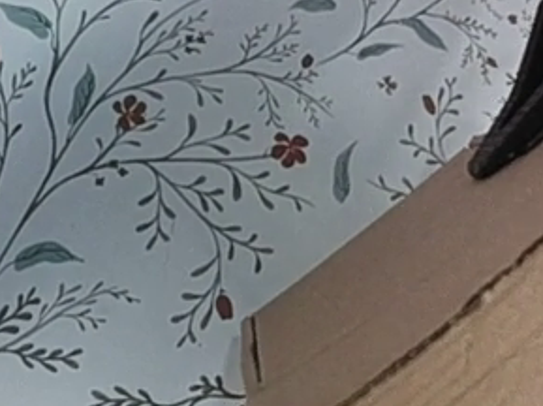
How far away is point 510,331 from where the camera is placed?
0.424 ft

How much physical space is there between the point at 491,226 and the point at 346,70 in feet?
0.62

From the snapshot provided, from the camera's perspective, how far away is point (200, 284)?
26.0 cm

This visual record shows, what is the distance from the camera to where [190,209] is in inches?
10.50

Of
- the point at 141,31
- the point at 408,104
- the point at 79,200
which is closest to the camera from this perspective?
the point at 79,200

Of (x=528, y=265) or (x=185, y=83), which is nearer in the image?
(x=528, y=265)

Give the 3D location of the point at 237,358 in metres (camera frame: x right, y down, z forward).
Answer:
(-0.013, 0.063, 0.257)

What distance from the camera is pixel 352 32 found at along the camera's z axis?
32.3cm

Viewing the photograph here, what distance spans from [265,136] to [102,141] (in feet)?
0.24

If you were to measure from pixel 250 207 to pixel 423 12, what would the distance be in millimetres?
160

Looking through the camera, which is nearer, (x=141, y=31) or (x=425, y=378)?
(x=425, y=378)

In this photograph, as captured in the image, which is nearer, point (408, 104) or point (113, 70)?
point (113, 70)

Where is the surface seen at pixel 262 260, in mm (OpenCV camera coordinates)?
(-4, 24, 273)

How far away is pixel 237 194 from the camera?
276mm

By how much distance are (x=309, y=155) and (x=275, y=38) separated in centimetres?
6.0

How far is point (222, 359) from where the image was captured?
25.5cm

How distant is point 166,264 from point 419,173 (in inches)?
5.34

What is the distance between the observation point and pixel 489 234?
0.14m

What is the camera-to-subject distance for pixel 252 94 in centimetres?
29.2

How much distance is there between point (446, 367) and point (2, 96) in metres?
0.21

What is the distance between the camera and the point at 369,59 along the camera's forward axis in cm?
32.2

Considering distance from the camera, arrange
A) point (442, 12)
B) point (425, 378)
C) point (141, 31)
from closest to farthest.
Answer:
point (425, 378) → point (141, 31) → point (442, 12)

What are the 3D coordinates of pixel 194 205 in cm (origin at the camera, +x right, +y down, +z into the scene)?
(-3.2, 0.1, 26.8)
